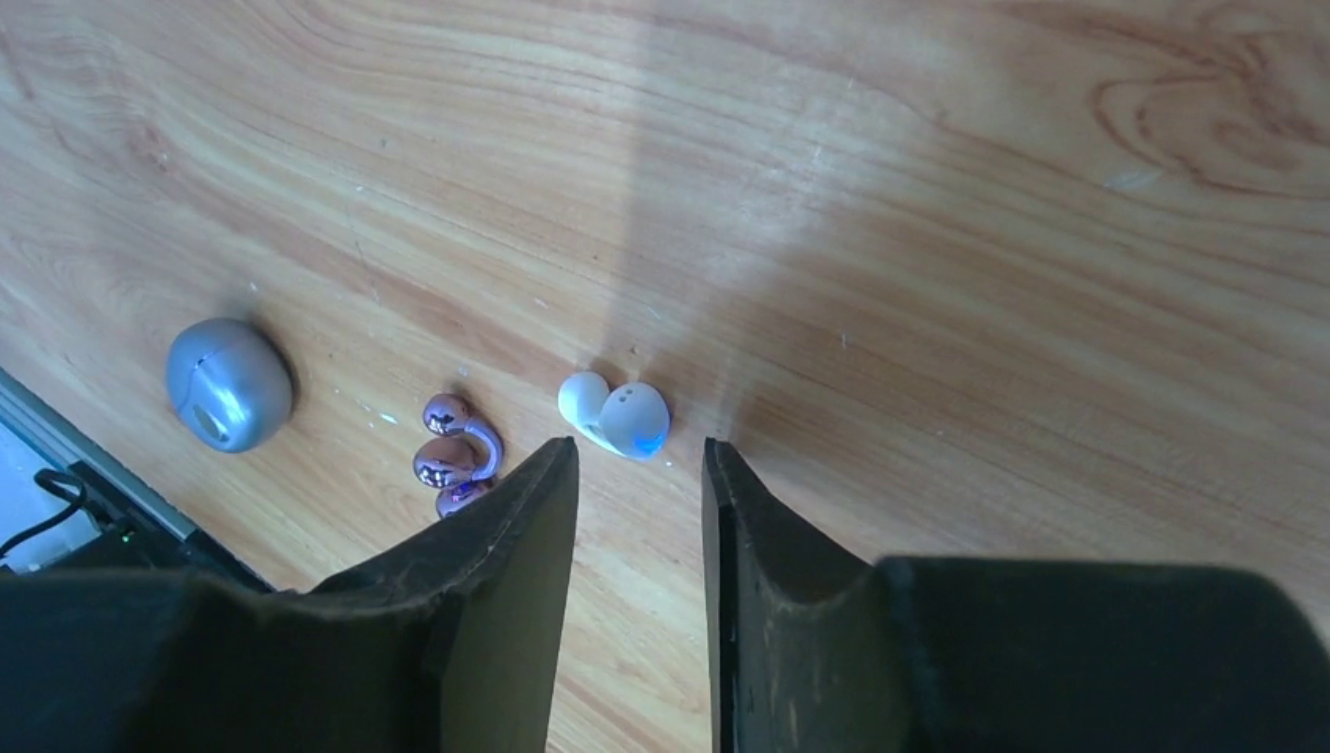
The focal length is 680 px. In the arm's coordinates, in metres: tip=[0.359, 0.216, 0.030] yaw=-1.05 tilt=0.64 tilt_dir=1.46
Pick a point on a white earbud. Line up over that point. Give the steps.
White earbud: at (621, 416)
Where the gripper would land: (640, 445)
Error right in the picture ≈ -0.005 m
Error up in the picture ≈ 0.007 m
Picture right, in the arm's axes = (cos(yaw), sin(yaw)) = (cos(-1.05), sin(-1.05)) = (0.498, -0.867)
Picture up, in the arm's axes = (-sin(yaw), cos(yaw)) = (0.867, 0.498)
Move = error right * picture right + error up * picture up = -0.005 * (0.498, -0.867) + 0.007 * (0.867, 0.498) = (0.004, 0.008) m
Target = tip + move = (0.359, 0.216) + (0.004, 0.008) = (0.363, 0.224) m
Length of the move = sqrt(0.004^2 + 0.008^2) = 0.009 m
Lined up before moving (within 0.02 m)? 0.009 < 0.02, so yes
